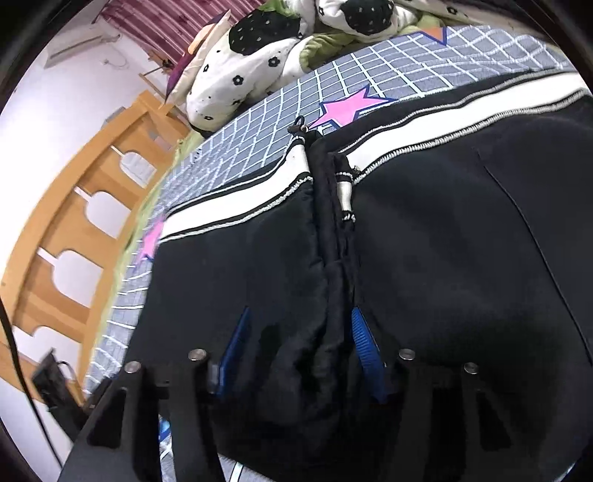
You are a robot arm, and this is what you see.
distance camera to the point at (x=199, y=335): 6 inches
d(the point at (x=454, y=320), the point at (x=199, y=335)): 7 inches
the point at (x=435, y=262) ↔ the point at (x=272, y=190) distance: 5 inches
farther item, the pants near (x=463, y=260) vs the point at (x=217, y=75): The point at (x=217, y=75)
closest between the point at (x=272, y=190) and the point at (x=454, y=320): The point at (x=454, y=320)
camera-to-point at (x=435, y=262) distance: 4 inches
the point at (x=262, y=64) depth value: 15 inches
